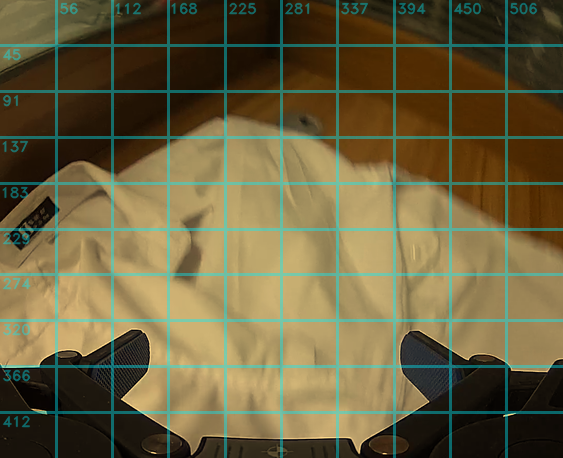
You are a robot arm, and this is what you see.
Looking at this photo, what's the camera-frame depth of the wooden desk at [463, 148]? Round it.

50 centimetres

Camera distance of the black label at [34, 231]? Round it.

28 centimetres

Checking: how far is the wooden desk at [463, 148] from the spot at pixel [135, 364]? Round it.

52 centimetres

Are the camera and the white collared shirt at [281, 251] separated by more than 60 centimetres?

no

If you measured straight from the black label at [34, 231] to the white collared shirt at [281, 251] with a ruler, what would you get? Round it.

21 centimetres

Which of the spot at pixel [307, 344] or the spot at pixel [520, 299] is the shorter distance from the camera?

the spot at pixel [307, 344]

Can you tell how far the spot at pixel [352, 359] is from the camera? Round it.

25 centimetres

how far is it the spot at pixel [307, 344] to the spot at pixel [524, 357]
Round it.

20 centimetres

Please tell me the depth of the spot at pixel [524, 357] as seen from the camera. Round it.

27 centimetres

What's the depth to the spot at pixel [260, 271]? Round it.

28 centimetres

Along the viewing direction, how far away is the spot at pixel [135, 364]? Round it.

11 centimetres

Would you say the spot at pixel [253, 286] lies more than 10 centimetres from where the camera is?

yes

